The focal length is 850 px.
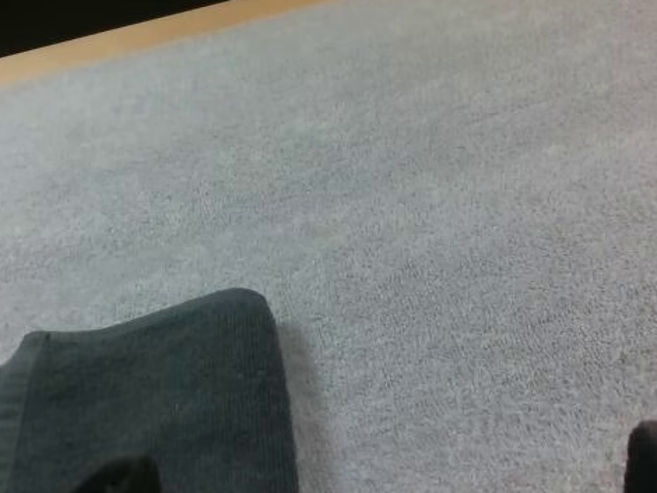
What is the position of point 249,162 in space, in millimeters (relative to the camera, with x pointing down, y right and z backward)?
(-49, -47, -507)

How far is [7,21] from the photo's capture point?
27.39 inches

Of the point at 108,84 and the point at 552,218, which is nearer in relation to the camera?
the point at 552,218

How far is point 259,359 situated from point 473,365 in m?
0.097

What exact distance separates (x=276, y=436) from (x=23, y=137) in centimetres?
31.6

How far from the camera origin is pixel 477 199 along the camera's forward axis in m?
0.458

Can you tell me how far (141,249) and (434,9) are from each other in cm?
27.9

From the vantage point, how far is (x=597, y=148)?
476mm

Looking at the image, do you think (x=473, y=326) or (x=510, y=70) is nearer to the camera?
(x=473, y=326)

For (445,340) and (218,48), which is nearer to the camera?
(445,340)

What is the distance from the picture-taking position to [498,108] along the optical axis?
1.684ft

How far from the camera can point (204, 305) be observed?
0.385 m

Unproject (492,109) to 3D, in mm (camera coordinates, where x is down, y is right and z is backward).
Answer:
(-82, 98, -514)

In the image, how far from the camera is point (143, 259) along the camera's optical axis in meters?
0.458

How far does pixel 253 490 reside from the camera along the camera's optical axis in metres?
0.318

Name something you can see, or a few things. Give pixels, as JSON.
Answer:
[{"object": "folded towel", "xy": [143, 447]}]

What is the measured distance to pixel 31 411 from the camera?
358 millimetres

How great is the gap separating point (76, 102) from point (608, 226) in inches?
13.82
